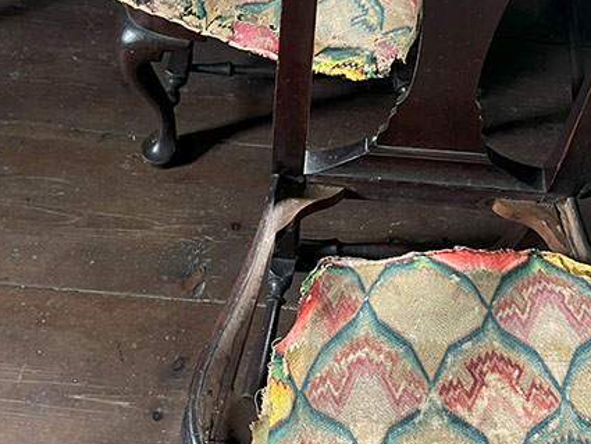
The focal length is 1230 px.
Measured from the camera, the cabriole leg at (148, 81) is 181 centimeters away.
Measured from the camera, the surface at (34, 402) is 173 centimeters away.
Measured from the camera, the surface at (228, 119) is 208 centimeters away.
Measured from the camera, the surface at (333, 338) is 131 centimeters away.
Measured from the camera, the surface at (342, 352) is 130 centimeters away.
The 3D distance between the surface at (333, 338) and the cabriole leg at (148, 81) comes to 65 centimeters.
